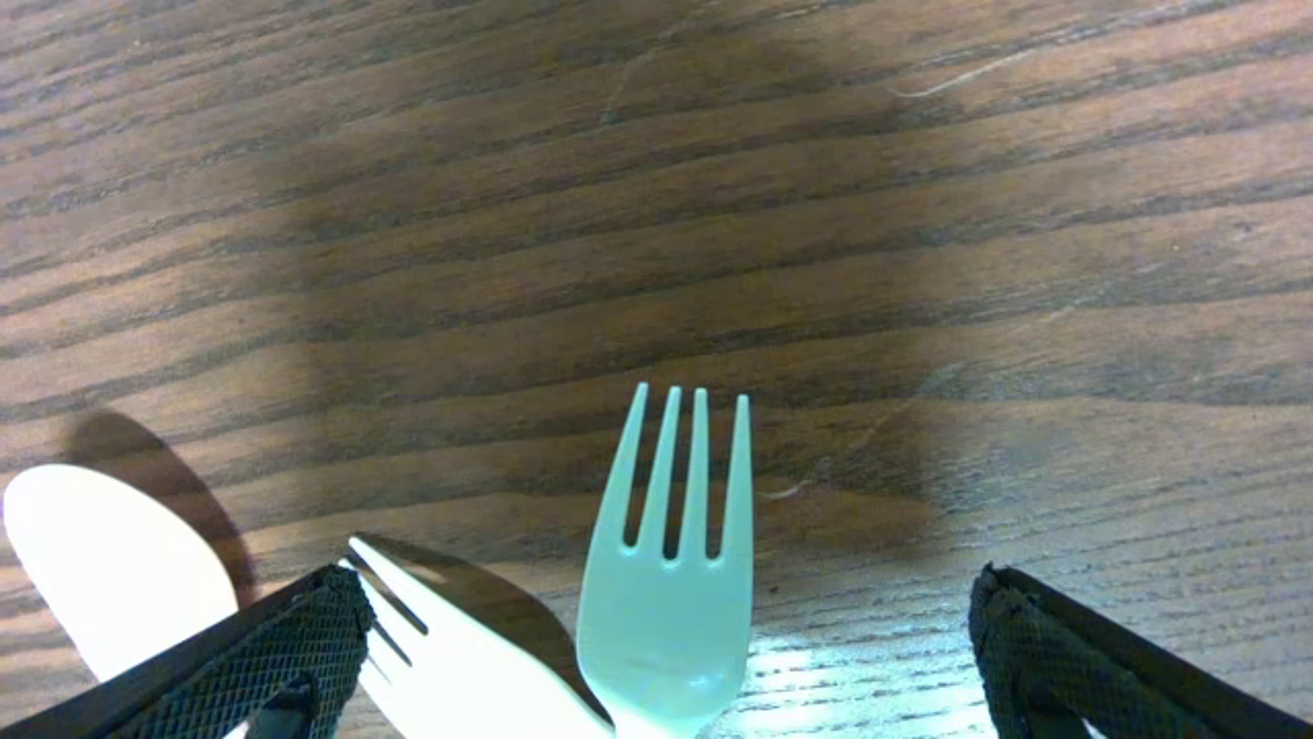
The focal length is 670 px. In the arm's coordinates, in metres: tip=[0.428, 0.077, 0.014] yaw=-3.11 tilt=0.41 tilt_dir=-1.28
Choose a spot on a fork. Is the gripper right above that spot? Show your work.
Fork: pixel (663, 629)
Where the gripper would land: (667, 566)
Gap right in the picture ~ 0.000 m
Gap up in the picture ~ -0.010 m
Picture right, in the arm's axes = (cos(yaw), sin(yaw)) = (cos(-3.11), sin(-3.11)) = (-1.000, -0.032)
Picture up, in the arm's axes = (-sin(yaw), cos(yaw)) = (0.032, -1.000)
Move = gap right * picture right + gap up * picture up = 0.000 * (-1.000, -0.032) + (-0.010) * (0.032, -1.000) = (0.000, 0.010) m
New position = tip + move = (0.428, 0.077) + (0.000, 0.010) = (0.428, 0.087) m
Length of the move = sqrt(0.000**2 + 0.010**2) = 0.010 m
Lined up (within 0.02 m)? 0.010 < 0.02, so yes
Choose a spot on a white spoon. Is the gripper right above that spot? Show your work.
White spoon: pixel (126, 571)
Where the gripper would land: (667, 566)
Gap right in the picture ~ -0.103 m
Gap up in the picture ~ -0.007 m
Picture right, in the arm's axes = (cos(yaw), sin(yaw)) = (cos(-3.11), sin(-3.11)) = (-1.000, -0.032)
Picture up, in the arm's axes = (-sin(yaw), cos(yaw)) = (0.032, -1.000)
Move = gap right * picture right + gap up * picture up = -0.103 * (-1.000, -0.032) + (-0.007) * (0.032, -1.000) = (0.103, 0.010) m
New position = tip + move = (0.428, 0.077) + (0.103, 0.010) = (0.531, 0.087) m
Length of the move = sqrt(0.103**2 + 0.010**2) = 0.103 m
Lined up (within 0.02 m)? 0.103 >= 0.02, so no
